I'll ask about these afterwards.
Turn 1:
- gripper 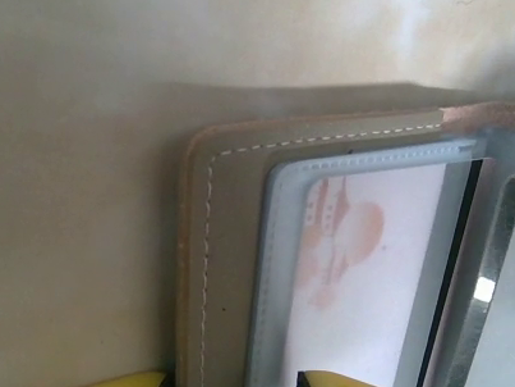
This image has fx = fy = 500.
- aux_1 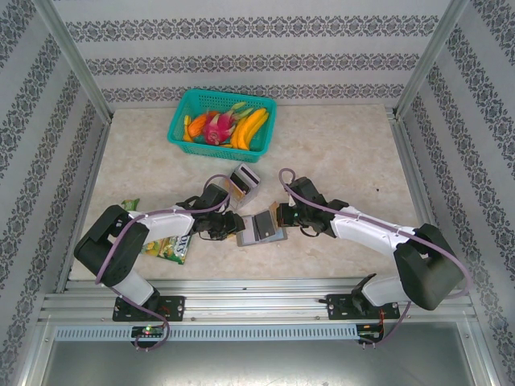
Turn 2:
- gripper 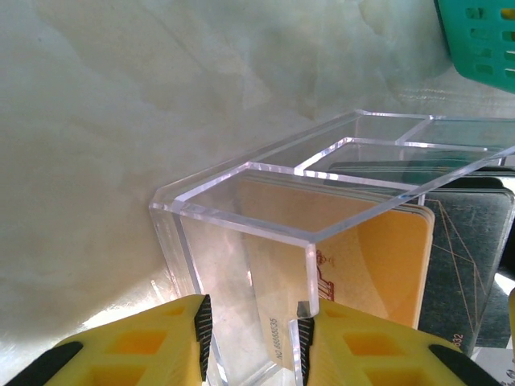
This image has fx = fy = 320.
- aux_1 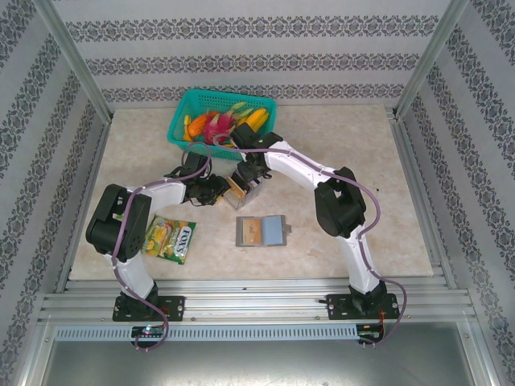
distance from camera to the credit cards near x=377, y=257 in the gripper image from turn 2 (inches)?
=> Approximately 3.2in
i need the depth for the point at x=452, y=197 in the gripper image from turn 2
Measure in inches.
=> Approximately 3.4in
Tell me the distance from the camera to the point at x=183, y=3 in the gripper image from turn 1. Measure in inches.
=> Approximately 2.7in
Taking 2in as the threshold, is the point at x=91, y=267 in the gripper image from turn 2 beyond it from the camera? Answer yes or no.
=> Yes
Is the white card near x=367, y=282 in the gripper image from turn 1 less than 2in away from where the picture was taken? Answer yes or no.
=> No
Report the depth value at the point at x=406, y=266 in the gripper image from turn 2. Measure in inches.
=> Approximately 3.1in
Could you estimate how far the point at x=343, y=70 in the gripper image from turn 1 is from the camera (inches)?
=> Approximately 3.6in
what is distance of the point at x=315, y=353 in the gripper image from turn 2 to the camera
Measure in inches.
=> Approximately 3.0in
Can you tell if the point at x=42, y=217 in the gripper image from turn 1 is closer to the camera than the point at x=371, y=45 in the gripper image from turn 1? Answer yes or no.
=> Yes
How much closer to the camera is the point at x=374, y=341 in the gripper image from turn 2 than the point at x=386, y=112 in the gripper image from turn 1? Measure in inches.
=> 1.2in
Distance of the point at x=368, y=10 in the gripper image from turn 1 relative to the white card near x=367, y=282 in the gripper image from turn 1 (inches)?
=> Approximately 2.0in
